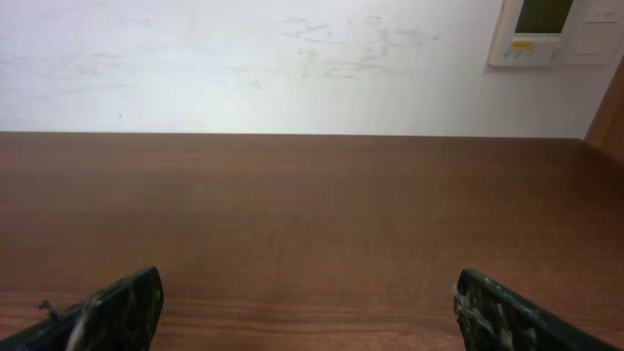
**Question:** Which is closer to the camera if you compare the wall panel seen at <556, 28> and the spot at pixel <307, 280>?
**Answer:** The nearer to the camera, of the wall panel seen at <556, 28> and the spot at pixel <307, 280>, is the spot at pixel <307, 280>.

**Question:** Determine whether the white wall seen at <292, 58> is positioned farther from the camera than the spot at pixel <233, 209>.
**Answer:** yes

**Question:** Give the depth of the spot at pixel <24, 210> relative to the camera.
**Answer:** The spot at pixel <24, 210> is at a depth of 39.9 centimeters.

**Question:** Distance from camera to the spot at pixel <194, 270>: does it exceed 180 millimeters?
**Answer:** yes

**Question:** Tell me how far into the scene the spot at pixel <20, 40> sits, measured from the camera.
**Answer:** From the viewpoint of this photo, the spot at pixel <20, 40> is 53.4 centimeters away.

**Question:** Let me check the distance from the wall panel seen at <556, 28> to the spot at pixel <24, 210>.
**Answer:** From the wall panel seen at <556, 28> to the spot at pixel <24, 210> it is 83.6 centimeters.

